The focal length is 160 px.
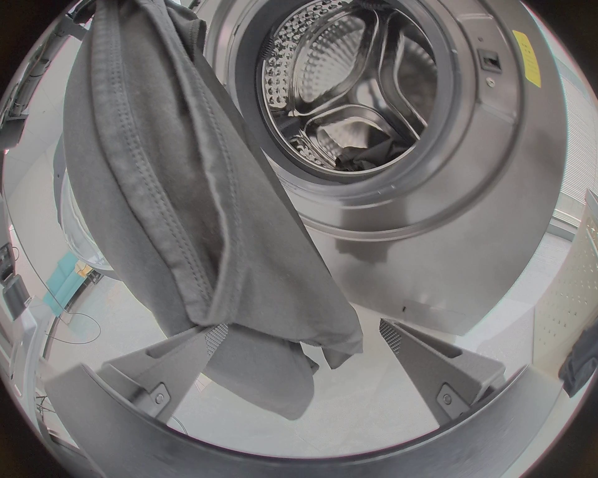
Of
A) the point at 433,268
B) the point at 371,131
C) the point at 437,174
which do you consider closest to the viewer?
the point at 437,174

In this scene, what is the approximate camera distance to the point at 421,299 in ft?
0.798

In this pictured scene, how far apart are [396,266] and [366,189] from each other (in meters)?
0.137

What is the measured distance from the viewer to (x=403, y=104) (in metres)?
0.273

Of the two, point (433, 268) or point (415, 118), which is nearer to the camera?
point (433, 268)

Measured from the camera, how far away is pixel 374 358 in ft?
0.912

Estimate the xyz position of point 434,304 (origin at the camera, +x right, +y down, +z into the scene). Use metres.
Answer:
(0.245, 0.119, 0.230)

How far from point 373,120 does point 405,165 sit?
303 mm

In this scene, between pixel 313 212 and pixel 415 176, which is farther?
pixel 313 212

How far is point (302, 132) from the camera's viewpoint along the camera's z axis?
471 mm

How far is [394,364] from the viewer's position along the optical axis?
0.252m

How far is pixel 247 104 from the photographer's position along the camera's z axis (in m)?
0.226

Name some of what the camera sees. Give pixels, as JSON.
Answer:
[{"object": "dark garment", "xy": [186, 206]}]

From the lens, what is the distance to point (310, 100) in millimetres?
400

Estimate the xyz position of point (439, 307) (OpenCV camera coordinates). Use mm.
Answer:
(256, 124, 225)

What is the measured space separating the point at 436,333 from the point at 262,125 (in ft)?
1.845

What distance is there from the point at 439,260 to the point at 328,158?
17.60 inches

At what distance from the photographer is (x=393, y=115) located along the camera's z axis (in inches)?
11.84
